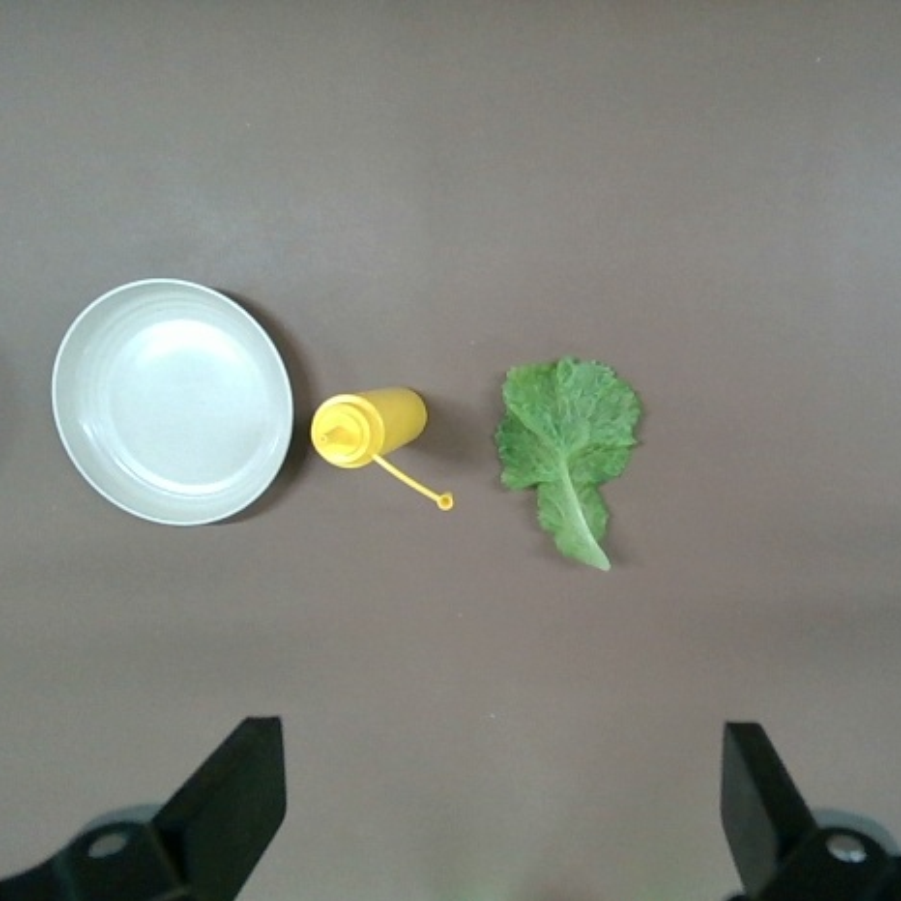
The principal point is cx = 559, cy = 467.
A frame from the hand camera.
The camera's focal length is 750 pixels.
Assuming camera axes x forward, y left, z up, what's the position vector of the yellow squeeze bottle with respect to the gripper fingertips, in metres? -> (0.309, 0.116, 0.086)
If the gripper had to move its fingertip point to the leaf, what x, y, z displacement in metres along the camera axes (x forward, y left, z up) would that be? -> (0.430, -0.015, 0.081)
